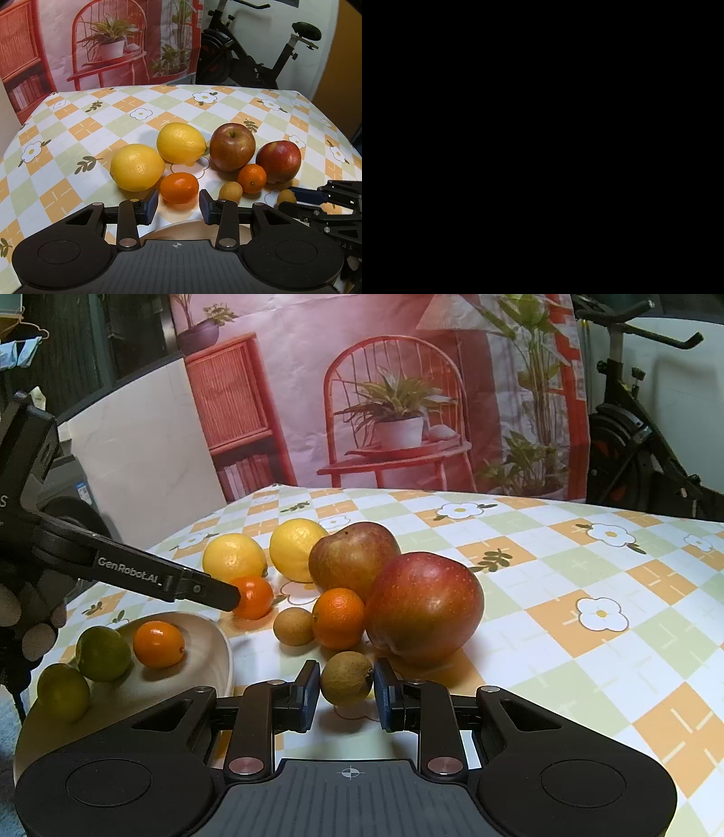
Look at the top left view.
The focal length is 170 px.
Check whether the apples near (233, 146) measures more than 0.027 meters from side to side. True or false?
true

How far is the worktop near (90, 127) from me, looking through this camera?
0.287 meters

What's the distance to the tangerines near (178, 187) from the camera position?
0.153 meters

The worktop near (90, 127) from the tangerines near (178, 187), distance?
0.227 meters

